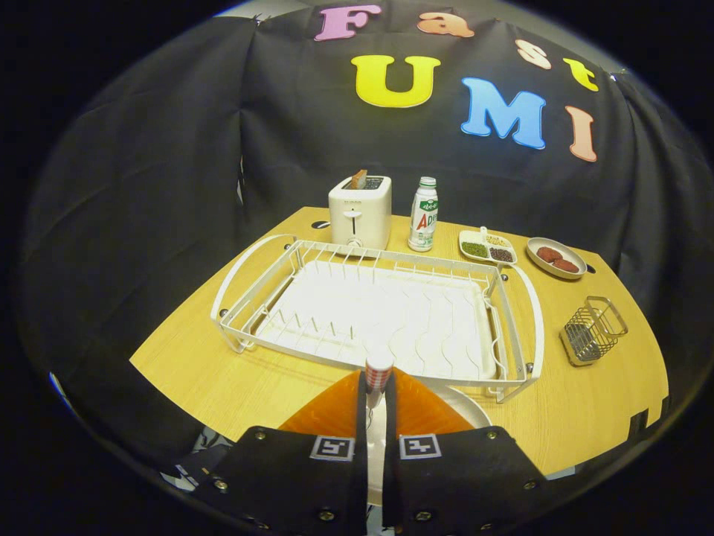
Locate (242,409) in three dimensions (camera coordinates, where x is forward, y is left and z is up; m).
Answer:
(0.228, 0.149, -0.197)

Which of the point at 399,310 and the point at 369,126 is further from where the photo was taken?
the point at 369,126

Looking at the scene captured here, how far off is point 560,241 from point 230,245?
1399 millimetres

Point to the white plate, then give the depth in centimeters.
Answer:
(468, 408), 19.7 centimeters

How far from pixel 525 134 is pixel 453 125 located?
0.939 ft

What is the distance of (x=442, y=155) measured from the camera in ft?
2.42

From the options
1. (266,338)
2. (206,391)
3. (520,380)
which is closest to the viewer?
(520,380)

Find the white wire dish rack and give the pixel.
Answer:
[373,313]

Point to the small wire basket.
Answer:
(593, 331)

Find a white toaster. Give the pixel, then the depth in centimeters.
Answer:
(360, 212), 47.4 centimeters

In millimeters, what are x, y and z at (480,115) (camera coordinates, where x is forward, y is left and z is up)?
(615, -414, 635)

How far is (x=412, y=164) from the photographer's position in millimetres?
778

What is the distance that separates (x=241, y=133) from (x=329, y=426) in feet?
3.63

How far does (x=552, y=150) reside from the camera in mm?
595

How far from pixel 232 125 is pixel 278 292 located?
0.85 meters

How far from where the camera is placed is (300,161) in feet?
2.75

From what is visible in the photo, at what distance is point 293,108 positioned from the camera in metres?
0.71

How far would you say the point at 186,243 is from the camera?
2.465ft

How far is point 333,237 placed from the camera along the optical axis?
537mm

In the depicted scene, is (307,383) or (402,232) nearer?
(307,383)

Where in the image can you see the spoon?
[378,369]

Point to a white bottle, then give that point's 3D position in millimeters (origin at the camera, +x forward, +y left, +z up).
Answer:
[423,214], at (501, -141, 133)

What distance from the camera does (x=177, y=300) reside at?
0.76m
